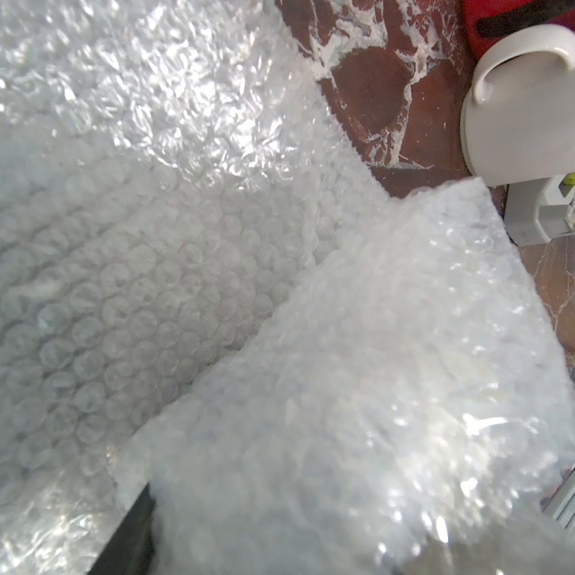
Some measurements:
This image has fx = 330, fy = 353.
What planar move lines the claw up with the white mug near (547,115), no forward motion?
[a] left 20.1 cm and down 8.9 cm
[b] right 20.1 cm and up 8.9 cm
[c] right 20.1 cm and down 8.9 cm
[d] left 20.1 cm and up 8.9 cm
[b] right 20.1 cm and up 8.9 cm
The bubble wrap near (60,185), left or right of the fingertips, and how much?
[a] right 5.8 cm
[b] left 5.8 cm
[b] left 5.8 cm
How much does the wrist need to advance for the fingertips to be even with the white mug near (547,115)?
[a] 8.6 cm
[b] 18.2 cm
[b] 18.2 cm
Suppose you drive the end effector forward by 3 cm. Would you still come up short of the bubble wrap near (60,185)?
[a] No
[b] Yes
[b] Yes
What vertical offset, in the gripper frame, lies between the bubble wrap near (60,185) and the gripper's approach axis?
[a] up 7.0 cm
[b] down 7.0 cm
[a] up 7.0 cm
